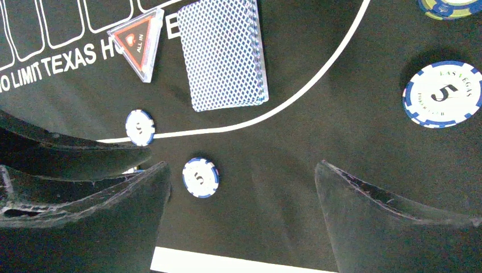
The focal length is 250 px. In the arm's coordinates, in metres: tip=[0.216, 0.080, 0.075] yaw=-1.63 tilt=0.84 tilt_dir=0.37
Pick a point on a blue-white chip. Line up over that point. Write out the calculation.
Blue-white chip: at (199, 172)
Where the gripper would land: (276, 147)
Gap right in the picture ≈ -0.075 m
Gap up in the picture ≈ -0.027 m
Picture right, in the arm's axes = (cos(yaw), sin(yaw)) = (cos(-1.63), sin(-1.63)) = (-0.059, -0.998)
Picture up, in the arm's axes = (-sin(yaw), cos(yaw)) = (0.998, -0.059)
Move = gap right × picture right + gap up × picture up = -0.075 × (-0.059, -0.998) + (-0.027) × (0.998, -0.059) = (-0.023, 0.076) m
New position = tip + move = (0.216, 0.080) + (-0.023, 0.076) = (0.193, 0.156) m
Length of the move = √((-0.023)² + 0.076²) = 0.079 m
Lined up before moving (within 0.02 m)? 0.079 ≥ 0.02, so no
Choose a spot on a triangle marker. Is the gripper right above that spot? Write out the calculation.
Triangle marker: at (136, 34)
Where the gripper would land: (276, 147)
Gap right in the picture ≈ -0.141 m
Gap up in the picture ≈ 0.108 m
Picture right, in the arm's axes = (cos(yaw), sin(yaw)) = (cos(-1.63), sin(-1.63)) = (-0.059, -0.998)
Picture up, in the arm's axes = (-sin(yaw), cos(yaw)) = (0.998, -0.059)
Move = gap right × picture right + gap up × picture up = -0.141 × (-0.059, -0.998) + 0.108 × (0.998, -0.059) = (0.116, 0.134) m
New position = tip + move = (0.216, 0.080) + (0.116, 0.134) = (0.332, 0.214) m
Length of the move = √(0.116² + 0.134²) = 0.177 m
Lined up (within 0.02 m)? 0.177 ≥ 0.02, so no
